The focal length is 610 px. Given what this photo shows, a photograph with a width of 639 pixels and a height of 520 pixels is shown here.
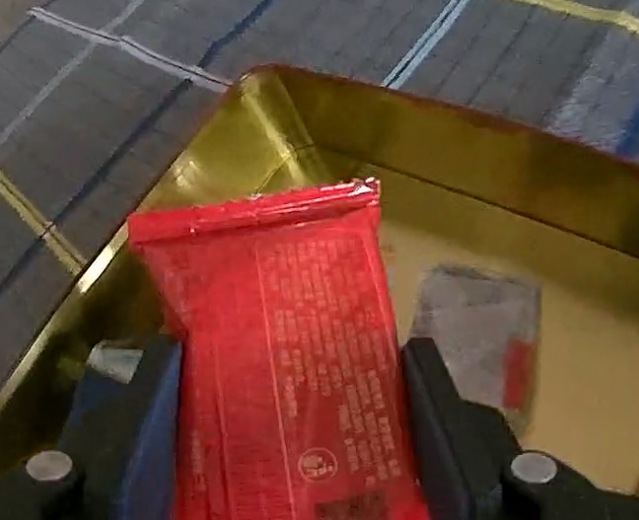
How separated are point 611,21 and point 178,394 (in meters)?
0.235

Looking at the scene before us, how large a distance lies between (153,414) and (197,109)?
0.215m

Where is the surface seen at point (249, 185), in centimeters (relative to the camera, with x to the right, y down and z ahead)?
(-2.7, -2.8, 23.1)

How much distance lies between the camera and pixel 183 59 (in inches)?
12.12

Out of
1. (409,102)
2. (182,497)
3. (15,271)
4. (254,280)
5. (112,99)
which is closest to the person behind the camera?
(182,497)

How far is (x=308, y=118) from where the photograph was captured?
22.0 centimetres

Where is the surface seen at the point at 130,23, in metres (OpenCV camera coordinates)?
(-0.119, -0.148, 0.349)

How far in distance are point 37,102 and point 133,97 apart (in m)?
0.083

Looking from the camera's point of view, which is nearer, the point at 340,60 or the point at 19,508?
the point at 19,508

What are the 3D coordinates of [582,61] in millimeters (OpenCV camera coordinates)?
(111, -79, 226)

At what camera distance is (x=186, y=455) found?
10.6cm

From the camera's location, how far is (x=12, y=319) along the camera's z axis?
0.256 m

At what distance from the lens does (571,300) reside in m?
0.182

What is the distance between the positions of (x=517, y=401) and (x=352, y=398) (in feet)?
0.190

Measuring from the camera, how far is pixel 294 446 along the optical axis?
10.6 centimetres

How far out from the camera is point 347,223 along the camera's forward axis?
13.3 cm

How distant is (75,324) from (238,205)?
0.293 ft

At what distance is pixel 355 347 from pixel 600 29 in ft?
0.656

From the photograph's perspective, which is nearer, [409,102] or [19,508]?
[19,508]

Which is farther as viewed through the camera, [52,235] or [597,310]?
[52,235]

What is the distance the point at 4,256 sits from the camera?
278 millimetres

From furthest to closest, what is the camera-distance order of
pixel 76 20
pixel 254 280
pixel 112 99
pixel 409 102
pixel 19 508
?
pixel 76 20, pixel 112 99, pixel 409 102, pixel 254 280, pixel 19 508

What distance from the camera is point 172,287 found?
0.409 ft
